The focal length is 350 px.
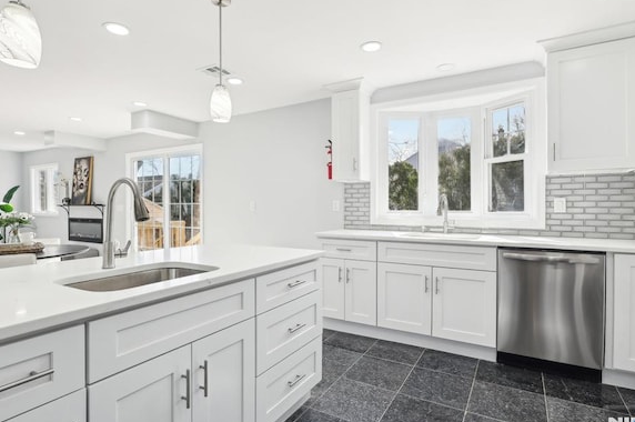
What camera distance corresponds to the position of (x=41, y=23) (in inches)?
85.8

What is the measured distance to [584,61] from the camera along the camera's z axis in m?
2.37

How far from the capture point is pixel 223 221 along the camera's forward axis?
4.72 metres

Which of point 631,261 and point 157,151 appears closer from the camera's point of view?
point 631,261

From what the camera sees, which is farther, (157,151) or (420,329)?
(157,151)

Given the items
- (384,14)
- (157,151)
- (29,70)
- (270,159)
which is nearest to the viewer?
(384,14)

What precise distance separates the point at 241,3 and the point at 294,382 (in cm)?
211

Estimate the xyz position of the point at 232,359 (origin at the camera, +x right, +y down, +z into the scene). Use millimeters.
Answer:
(-344, 599, 1426)

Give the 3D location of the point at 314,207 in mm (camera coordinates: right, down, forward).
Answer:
(-30, -47, 3934)

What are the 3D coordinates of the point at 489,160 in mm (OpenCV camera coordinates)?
(1595, -472, 3205)

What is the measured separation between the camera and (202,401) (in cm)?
130

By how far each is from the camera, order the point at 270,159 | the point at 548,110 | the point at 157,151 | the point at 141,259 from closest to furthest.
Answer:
the point at 141,259 < the point at 548,110 < the point at 270,159 < the point at 157,151

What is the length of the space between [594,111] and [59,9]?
137 inches

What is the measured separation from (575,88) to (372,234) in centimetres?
183

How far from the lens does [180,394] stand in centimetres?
122

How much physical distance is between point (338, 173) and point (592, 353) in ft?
7.73

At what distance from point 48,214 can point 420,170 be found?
7.51 metres

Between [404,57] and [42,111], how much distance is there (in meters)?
4.39

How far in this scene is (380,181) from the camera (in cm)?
365

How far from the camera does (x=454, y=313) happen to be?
2.69 m

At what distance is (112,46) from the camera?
251 cm

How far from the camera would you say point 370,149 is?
139 inches

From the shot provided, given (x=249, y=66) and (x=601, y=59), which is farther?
(x=249, y=66)
